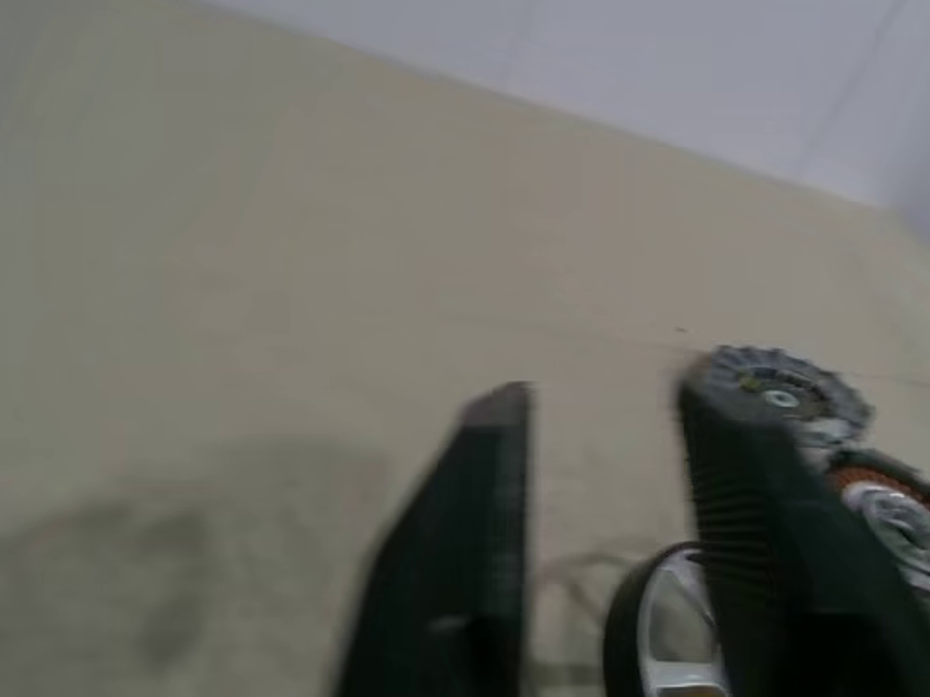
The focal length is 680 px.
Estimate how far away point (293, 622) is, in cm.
19.1
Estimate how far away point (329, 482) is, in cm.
23.3
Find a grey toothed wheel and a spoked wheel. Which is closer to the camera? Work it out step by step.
Grey toothed wheel: pixel (829, 415), depth ≈ 37.2 cm
Spoked wheel: pixel (925, 527), depth ≈ 32.2 cm
Comparison: 32.2 < 37.2
Closer to the camera: spoked wheel
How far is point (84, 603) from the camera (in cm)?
17.3
